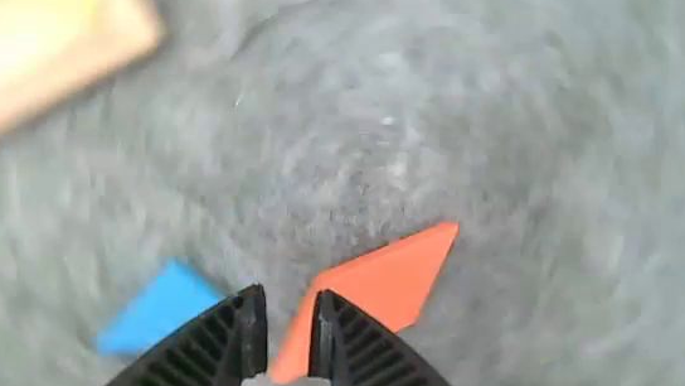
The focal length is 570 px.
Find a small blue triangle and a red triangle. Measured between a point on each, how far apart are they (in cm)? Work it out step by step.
Small blue triangle: pixel (179, 294), depth ≈ 16.4 cm
Red triangle: pixel (387, 281), depth ≈ 17.7 cm
Offset across the image ≈ 6.2 cm
Depth offset = 17.7 - 16.4 = 1.3 cm
Straight-line distance = √(offset across the image² + depth offset²) = √(6.2² + 1.3²) = 6.3 cm
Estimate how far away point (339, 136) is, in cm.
17.5
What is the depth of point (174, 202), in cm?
16.8
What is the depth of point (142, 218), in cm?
16.7
